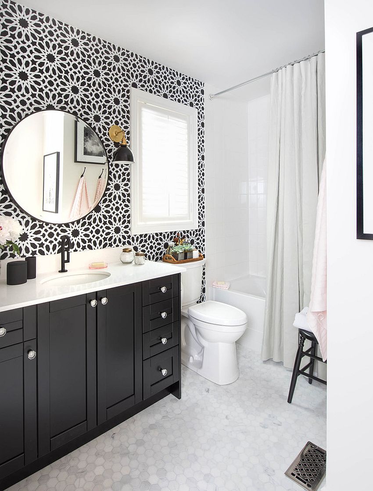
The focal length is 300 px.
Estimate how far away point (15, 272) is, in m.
1.680
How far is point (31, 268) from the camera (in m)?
1.822
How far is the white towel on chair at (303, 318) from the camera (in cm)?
201.0
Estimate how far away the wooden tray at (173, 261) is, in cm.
262.9
